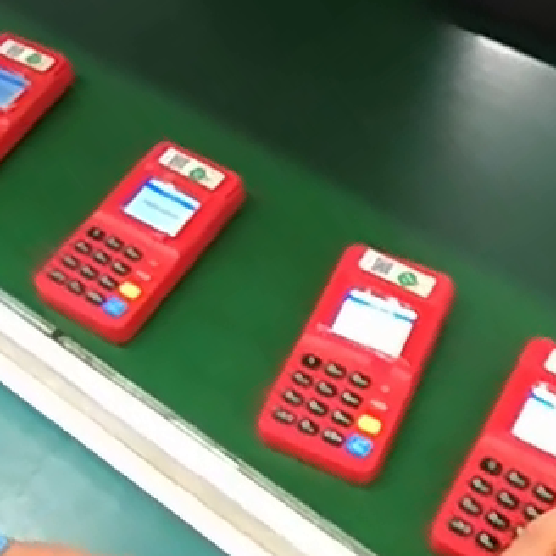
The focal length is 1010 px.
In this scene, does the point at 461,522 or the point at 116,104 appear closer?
the point at 461,522

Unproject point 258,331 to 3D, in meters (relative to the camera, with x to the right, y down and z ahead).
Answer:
(-0.011, 0.029, 0.555)

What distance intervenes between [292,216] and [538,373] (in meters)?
0.18

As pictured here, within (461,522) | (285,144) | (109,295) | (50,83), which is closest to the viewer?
(461,522)

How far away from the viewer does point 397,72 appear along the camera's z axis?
27.35 inches

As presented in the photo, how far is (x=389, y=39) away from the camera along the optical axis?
0.70 meters

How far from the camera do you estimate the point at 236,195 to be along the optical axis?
572 millimetres

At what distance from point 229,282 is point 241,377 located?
5.7 centimetres

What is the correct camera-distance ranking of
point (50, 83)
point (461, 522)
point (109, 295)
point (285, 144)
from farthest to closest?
point (285, 144)
point (50, 83)
point (109, 295)
point (461, 522)

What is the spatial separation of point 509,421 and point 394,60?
0.31 metres

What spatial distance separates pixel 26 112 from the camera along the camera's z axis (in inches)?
24.49

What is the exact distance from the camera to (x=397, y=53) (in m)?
0.70

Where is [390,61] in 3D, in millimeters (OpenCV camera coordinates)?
(78, -150, 701)

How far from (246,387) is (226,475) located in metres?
0.06

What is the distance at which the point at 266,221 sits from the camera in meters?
0.59

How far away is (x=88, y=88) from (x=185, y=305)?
0.635 ft

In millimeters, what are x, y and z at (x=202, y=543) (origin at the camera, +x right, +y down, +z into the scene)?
(-37, 129, 496)

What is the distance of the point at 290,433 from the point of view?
49.1 centimetres

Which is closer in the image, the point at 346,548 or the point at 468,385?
the point at 346,548

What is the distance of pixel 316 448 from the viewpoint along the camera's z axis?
0.49 m

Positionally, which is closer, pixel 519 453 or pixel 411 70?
pixel 519 453

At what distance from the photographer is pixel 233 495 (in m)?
0.49

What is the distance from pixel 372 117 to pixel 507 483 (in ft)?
0.98
